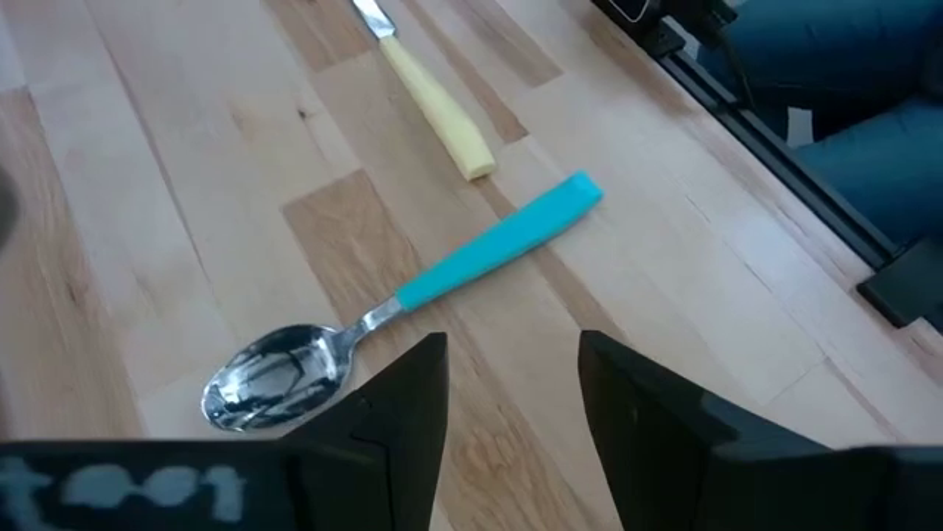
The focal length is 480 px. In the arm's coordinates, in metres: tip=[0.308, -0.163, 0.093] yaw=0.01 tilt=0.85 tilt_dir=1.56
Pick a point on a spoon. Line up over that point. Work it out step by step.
Spoon: at (280, 382)
Going straight down, the gripper lands at: (493, 432)
Error right in the picture ≈ -0.084 m
Error up in the picture ≈ 0.015 m
Picture right, in the arm's axes = (cos(yaw), sin(yaw)) = (cos(0.01), sin(0.01)) = (1.000, 0.010)
Picture up, in the arm's axes = (-sin(yaw), cos(yaw)) = (-0.010, 1.000)
Move = error right × picture right + error up × picture up = -0.084 × (1.000, 0.010) + 0.015 × (-0.010, 1.000) = (-0.084, 0.014) m
New position = tip + move = (0.308, -0.163) + (-0.084, 0.014) = (0.224, -0.149) m
Distance to move = √((-0.084)² + 0.014²) = 0.085 m
Lined up to begin with (within 0.02 m)? 0.085 ≥ 0.02, so no
